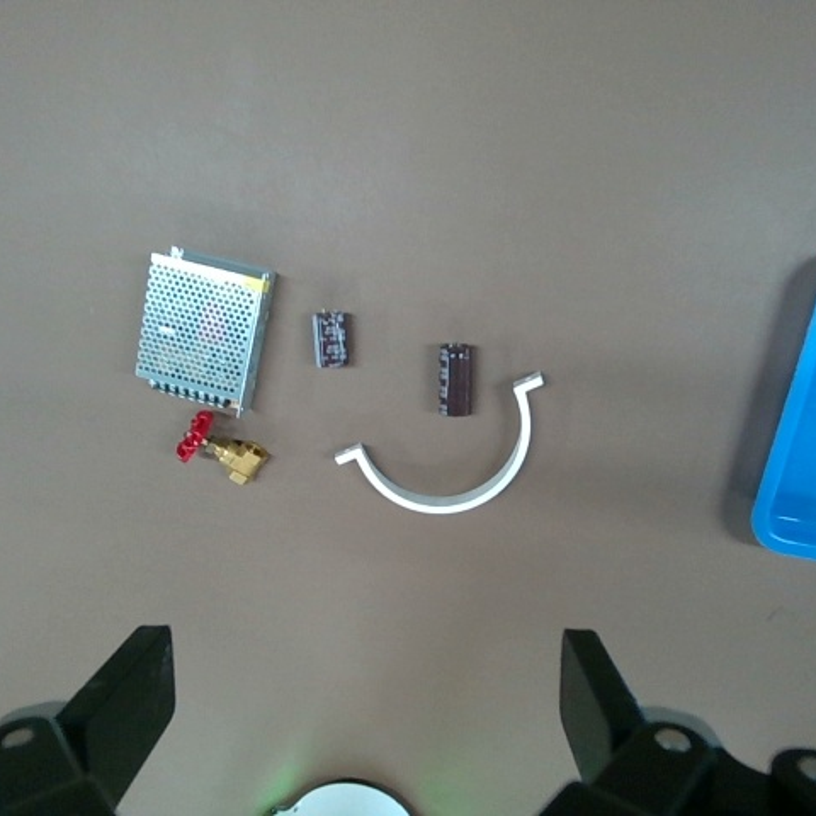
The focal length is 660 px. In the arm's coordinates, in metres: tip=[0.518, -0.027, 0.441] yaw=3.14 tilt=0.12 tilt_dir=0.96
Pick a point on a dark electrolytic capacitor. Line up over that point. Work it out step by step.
Dark electrolytic capacitor: pixel (458, 361)
Spot straight below the gripper: (431, 390)
Error right in the image ≈ 0.024 m
Error up in the image ≈ 0.029 m
Image right, in the arm's axes = (cos(yaw), sin(yaw)) = (cos(3.14), sin(3.14)) = (-1.000, 0.002)
Image up, in the arm's axes = (-sin(yaw), cos(yaw)) = (-0.002, -1.000)
Move = error right × image right + error up × image up = 0.024 × (-1.000, 0.002) + 0.029 × (-0.002, -1.000) = (-0.024, -0.029) m
Target = tip + move = (0.518, -0.027) + (-0.024, -0.029) = (0.494, -0.056) m
Distance to move = √((-0.024)² + (-0.029)²) = 0.038 m
Already lined up (within 0.02 m)? 0.038 ≥ 0.02, so no
